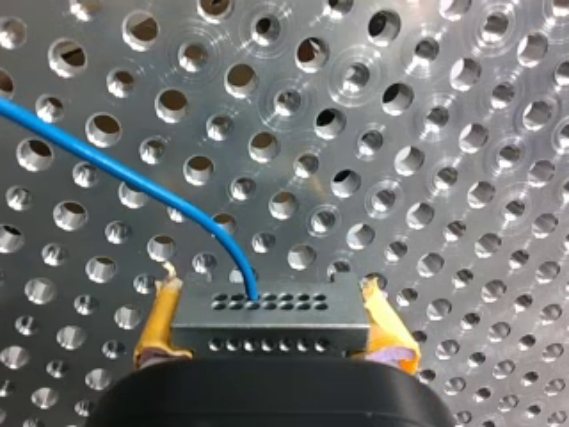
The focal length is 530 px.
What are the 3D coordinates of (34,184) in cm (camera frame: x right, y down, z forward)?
(-7.0, -0.8, 14.8)

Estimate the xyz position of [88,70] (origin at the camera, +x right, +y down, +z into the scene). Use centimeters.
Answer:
(-5.1, -3.7, 13.8)

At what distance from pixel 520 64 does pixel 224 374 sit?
0.127 metres

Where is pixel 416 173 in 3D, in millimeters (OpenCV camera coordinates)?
(41, -12, 168)

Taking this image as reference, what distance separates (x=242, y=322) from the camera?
0.359ft

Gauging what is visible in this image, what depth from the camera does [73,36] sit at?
5.27 inches

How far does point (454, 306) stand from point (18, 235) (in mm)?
148

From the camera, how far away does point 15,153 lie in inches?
5.66

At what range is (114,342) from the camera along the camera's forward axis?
0.181 m

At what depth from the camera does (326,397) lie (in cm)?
7.7

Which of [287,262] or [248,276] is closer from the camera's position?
[248,276]

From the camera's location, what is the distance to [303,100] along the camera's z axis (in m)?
0.151

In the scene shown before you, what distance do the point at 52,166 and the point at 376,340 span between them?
3.90 inches

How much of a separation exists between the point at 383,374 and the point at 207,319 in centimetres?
4.2

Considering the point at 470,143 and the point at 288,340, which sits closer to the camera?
the point at 288,340

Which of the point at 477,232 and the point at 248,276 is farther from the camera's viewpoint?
the point at 477,232

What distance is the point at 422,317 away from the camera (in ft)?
0.638

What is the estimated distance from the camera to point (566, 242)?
0.630 ft

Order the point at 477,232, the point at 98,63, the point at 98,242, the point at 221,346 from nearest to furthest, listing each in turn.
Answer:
1. the point at 221,346
2. the point at 98,63
3. the point at 98,242
4. the point at 477,232

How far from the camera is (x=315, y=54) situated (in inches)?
5.82

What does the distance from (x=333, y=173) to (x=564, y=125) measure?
0.237 feet

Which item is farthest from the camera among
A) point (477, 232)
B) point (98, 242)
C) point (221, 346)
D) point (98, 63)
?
point (477, 232)
